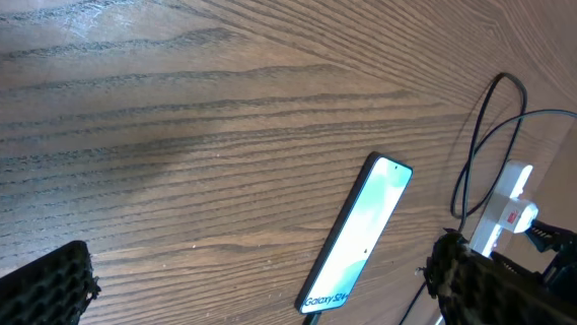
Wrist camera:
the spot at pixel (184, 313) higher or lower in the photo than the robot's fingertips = lower
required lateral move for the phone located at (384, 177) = right
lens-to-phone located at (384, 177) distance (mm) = 282
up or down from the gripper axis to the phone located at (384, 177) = down
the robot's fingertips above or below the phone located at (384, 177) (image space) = below
